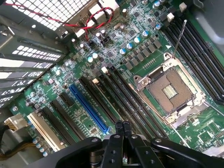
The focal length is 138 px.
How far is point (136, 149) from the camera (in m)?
0.088
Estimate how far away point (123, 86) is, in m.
0.213
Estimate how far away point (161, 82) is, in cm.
20.8
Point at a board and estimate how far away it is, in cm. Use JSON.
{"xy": [70, 105], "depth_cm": 21.6}
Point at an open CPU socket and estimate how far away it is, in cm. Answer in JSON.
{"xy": [171, 89], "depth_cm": 20.9}
